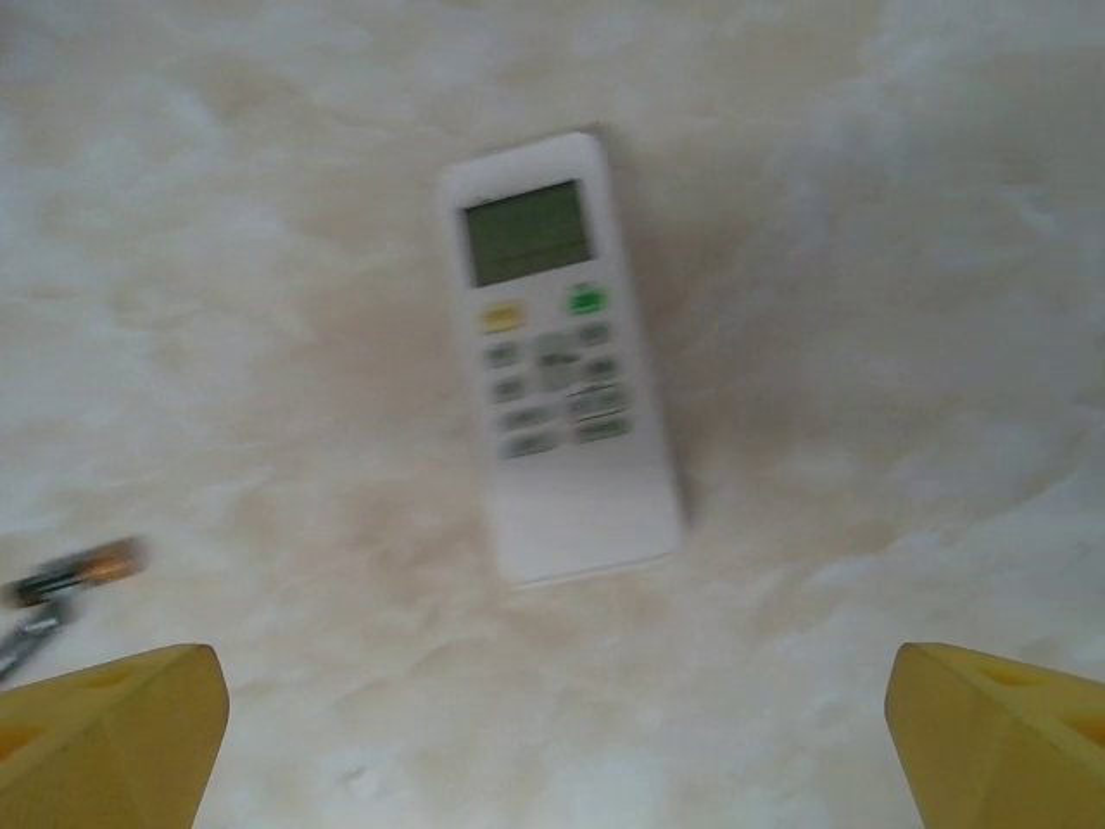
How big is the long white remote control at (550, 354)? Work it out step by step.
Actual size ≈ 12.9 cm
Opposite edges: (506, 150), (597, 569)
Apparent size = √((597 - 506)² + (569 - 150)²) = 429 px
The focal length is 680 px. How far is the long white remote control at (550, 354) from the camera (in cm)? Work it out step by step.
Depth = focal length × actual size / apparent size = 680 × 12.9 / 429 = 20.4 cm
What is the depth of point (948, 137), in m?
0.202
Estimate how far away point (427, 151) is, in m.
0.232
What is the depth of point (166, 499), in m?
0.230
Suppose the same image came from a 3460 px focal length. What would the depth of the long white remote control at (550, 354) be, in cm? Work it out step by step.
Depth = focal length × actual size / apparent size = 3460 × 12.9 / 429 = 104.0 cm
